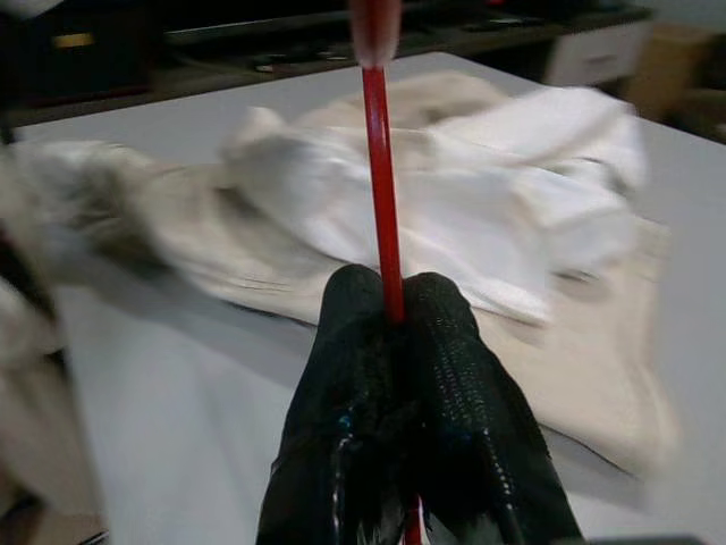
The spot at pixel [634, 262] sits 14in from the camera.
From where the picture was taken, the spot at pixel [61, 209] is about 14in away.
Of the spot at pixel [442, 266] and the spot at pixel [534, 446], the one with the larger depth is the spot at pixel [442, 266].
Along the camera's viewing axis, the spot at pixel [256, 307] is 10in out.
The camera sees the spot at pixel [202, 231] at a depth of 12in.
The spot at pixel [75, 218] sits 14in from the camera.
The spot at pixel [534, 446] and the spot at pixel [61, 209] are 15in apart.
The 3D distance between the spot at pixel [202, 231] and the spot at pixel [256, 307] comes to 3in.
